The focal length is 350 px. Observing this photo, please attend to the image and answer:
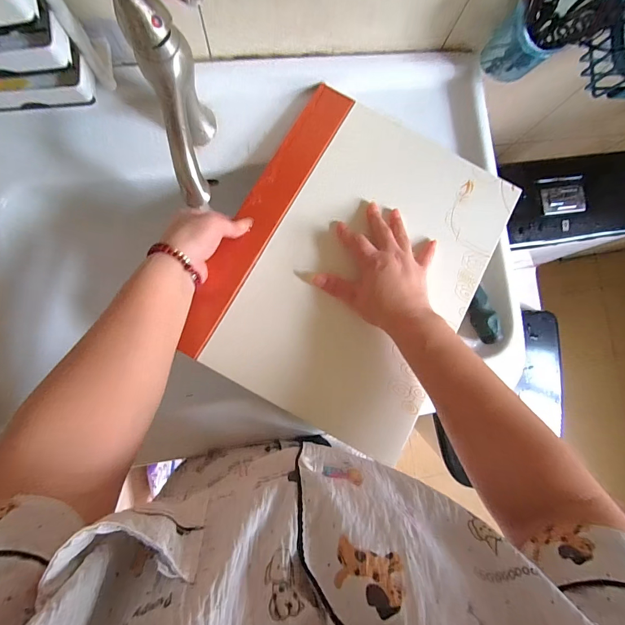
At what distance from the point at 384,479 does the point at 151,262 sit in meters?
0.27

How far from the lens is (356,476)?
0.834ft

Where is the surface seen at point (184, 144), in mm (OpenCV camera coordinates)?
(-118, -155, 319)

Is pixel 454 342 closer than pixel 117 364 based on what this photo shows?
No

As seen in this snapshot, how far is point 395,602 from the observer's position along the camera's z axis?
0.17 meters

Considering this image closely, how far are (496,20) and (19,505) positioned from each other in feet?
2.07

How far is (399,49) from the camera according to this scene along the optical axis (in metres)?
0.45

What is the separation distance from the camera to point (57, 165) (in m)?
0.43

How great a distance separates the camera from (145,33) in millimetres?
291

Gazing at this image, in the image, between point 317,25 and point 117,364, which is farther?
point 317,25

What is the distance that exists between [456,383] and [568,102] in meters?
0.68

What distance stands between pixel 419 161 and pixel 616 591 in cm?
43.9

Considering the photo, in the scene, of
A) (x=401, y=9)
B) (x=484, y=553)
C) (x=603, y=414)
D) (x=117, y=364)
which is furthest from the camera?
(x=603, y=414)

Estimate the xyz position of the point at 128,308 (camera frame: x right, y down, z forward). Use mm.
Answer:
(-154, -3, 291)

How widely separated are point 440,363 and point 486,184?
0.875 feet

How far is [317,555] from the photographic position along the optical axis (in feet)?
0.66

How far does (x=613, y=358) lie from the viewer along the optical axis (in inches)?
57.59

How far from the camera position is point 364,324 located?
40.3 cm

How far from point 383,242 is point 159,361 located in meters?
0.26

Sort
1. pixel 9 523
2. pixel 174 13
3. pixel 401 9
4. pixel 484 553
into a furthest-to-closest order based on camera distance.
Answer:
1. pixel 401 9
2. pixel 174 13
3. pixel 484 553
4. pixel 9 523

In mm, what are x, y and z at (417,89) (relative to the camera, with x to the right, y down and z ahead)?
(139, -297, 461)

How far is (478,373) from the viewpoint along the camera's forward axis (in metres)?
0.31

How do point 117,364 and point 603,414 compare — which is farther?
point 603,414
